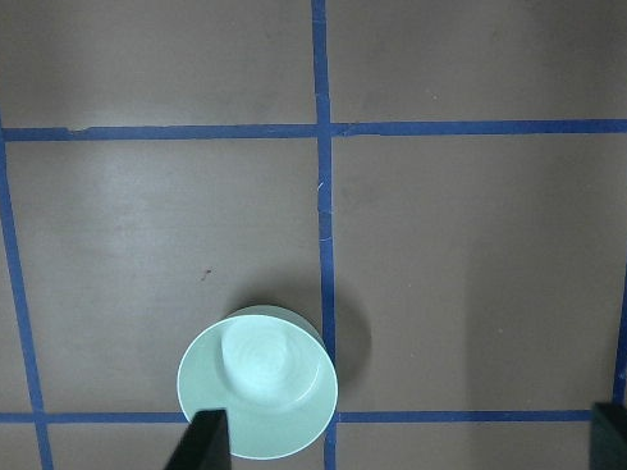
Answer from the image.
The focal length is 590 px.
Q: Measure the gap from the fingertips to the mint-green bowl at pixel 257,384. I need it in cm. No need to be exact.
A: 36
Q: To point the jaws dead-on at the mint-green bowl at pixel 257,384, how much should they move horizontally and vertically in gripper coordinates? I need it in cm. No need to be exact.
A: left by 10; down by 13
